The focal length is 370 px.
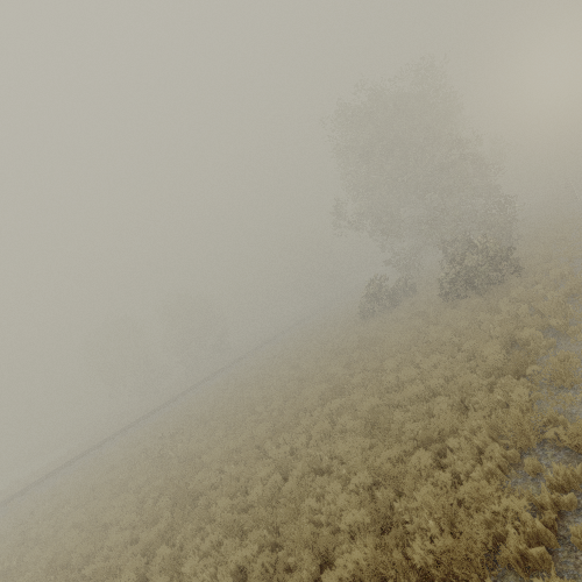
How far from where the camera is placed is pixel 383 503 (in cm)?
738

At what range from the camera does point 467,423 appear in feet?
28.4

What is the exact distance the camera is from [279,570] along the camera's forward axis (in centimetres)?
720

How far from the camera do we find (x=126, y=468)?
2069cm

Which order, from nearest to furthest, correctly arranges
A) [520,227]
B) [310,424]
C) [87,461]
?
[310,424], [87,461], [520,227]

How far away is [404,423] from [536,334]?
209 inches

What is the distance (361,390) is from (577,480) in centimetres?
877

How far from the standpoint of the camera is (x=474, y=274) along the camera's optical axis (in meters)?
19.4

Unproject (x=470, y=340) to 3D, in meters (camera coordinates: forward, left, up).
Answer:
(13.13, -6.27, -1.71)

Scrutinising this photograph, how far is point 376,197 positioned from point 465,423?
27.9 m

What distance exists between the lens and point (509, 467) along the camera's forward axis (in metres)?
7.11

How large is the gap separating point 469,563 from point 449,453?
284 cm

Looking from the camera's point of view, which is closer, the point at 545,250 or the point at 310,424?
the point at 310,424

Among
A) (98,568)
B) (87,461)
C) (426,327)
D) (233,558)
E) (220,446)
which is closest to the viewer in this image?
(233,558)

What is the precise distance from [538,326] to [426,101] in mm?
26703

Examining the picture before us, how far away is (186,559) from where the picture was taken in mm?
9612

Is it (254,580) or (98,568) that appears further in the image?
(98,568)

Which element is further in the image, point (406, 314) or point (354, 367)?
point (406, 314)

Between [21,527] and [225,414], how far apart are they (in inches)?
426

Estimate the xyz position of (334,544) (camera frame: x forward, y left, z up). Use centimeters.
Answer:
(716, -81, -471)
